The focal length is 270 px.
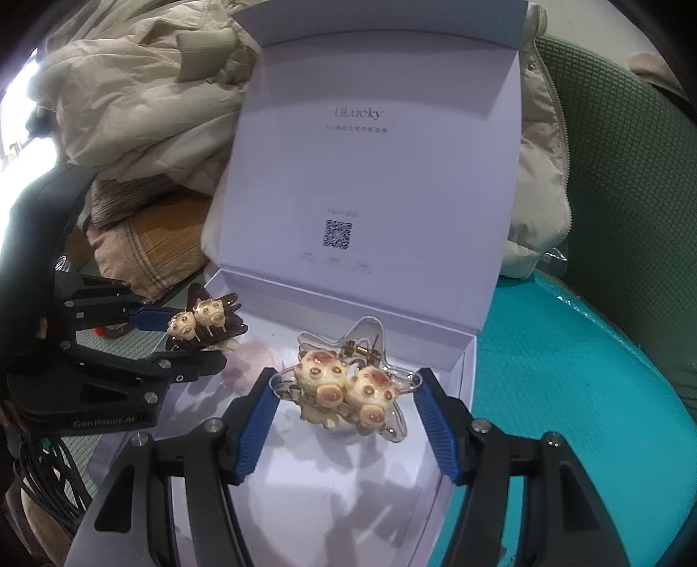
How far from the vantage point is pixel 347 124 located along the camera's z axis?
15.4cm

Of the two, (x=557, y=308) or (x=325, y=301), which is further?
(x=557, y=308)

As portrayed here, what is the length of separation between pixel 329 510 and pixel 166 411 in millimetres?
153

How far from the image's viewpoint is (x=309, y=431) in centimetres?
17.7

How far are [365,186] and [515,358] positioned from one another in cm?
19.5

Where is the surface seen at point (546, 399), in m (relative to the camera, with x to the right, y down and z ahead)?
(0.177, 0.086, 0.176)

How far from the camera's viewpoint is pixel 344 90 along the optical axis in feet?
0.482

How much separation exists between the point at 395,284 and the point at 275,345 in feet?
0.391

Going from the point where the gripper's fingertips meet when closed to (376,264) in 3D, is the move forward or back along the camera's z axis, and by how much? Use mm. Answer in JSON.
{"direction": "forward", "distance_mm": 46}

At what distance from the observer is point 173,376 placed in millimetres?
122

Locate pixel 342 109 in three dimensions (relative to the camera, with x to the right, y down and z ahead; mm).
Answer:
(-3, -134, 152)

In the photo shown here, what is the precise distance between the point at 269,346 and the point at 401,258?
127mm

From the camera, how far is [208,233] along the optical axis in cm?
24.1

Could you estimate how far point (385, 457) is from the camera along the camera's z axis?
162 mm

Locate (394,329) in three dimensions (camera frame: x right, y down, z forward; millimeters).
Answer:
(35, 20, 192)

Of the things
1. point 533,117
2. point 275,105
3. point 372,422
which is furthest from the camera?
point 533,117

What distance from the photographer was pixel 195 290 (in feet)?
0.525

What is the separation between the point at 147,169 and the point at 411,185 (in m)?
0.260

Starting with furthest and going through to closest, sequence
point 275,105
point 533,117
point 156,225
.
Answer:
point 156,225, point 533,117, point 275,105

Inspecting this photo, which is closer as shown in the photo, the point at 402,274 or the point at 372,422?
the point at 372,422

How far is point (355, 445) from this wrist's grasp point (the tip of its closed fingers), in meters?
0.076

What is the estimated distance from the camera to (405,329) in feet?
0.613

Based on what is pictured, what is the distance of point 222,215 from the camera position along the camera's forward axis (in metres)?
0.203

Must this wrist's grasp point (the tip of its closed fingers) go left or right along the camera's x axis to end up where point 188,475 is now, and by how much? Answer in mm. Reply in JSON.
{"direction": "left", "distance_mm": 40}

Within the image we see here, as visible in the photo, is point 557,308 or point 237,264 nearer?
point 237,264

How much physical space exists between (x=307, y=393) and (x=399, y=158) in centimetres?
14.6

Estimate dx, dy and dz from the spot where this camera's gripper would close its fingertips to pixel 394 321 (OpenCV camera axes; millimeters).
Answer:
(33, -23, 56)
